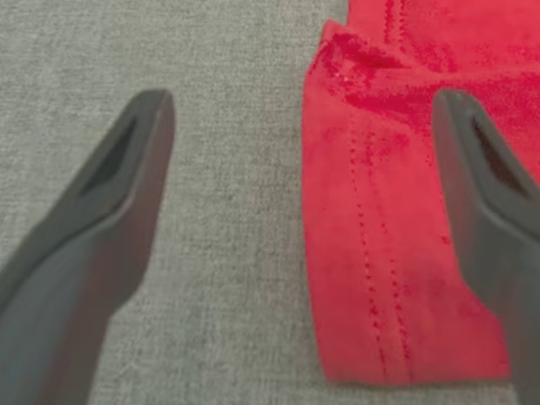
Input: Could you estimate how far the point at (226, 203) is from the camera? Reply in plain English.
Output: The point at (226, 203) sits about 6.6 in away.
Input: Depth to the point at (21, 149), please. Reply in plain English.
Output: 7.3 in.
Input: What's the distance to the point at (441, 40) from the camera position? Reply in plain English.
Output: The depth is 6.9 in.
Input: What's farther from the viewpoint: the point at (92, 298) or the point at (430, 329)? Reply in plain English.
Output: The point at (430, 329) is the farther one.
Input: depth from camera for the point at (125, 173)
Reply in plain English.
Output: Approximately 3.4 in.
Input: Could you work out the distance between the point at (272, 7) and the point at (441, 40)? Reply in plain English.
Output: The distance is about 2.1 in.
